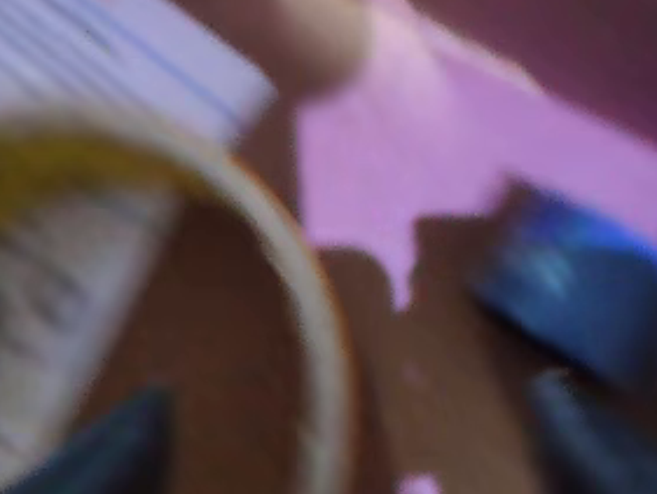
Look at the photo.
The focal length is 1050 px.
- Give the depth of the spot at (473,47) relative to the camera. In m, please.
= 0.191
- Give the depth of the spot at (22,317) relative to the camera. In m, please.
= 0.191
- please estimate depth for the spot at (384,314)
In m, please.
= 0.187
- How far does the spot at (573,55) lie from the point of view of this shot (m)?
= 0.167
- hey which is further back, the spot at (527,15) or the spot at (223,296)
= spot at (223,296)
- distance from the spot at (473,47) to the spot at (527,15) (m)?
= 0.028
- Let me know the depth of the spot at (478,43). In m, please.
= 0.188
